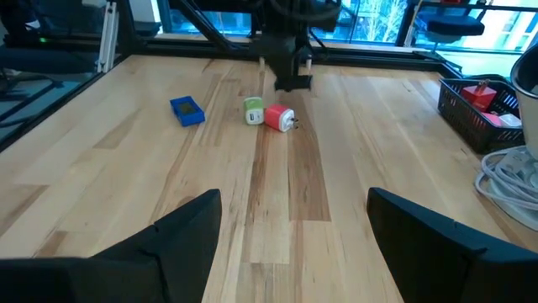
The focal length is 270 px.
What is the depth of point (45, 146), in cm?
34.7
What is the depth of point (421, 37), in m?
2.903
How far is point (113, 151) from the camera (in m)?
0.349
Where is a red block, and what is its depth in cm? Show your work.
Pixel: (279, 118)
Edge pixels: (265, 110), (293, 124)
Size in pixels = √((293 - 265)² + (124 - 110)²) = 31 px
True size ≈ 4.6 cm
Distance = focal length × true size / size in pixels = 270 × 4.6 / 31 = 40.1 cm
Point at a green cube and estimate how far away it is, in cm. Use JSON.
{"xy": [253, 111], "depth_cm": 40.0}
